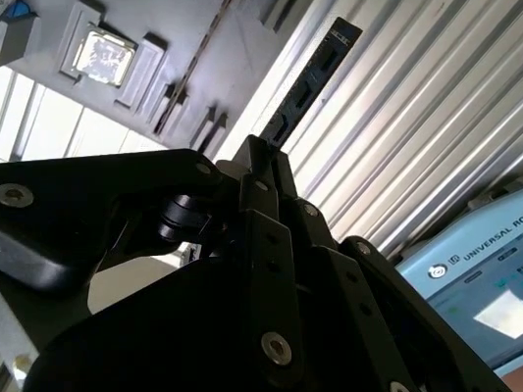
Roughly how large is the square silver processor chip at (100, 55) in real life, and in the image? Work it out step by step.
Actual size ≈ 3.4 cm
Opposite edges: (81, 46), (127, 68)
Size in the image = sqrt((127 - 81)^2 + (68 - 46)^2) = 51 px
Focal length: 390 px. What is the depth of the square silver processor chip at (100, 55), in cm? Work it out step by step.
Distance = focal length * actual size / size in the image = 390 * 3.4 / 51 = 26.0 cm
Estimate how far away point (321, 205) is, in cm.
35.7
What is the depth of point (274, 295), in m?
0.073
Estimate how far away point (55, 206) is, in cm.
7.4
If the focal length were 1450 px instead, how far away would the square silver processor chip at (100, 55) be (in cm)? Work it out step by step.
Distance = focal length * actual size / size in the image = 1450 * 3.4 / 51 = 96.7 cm
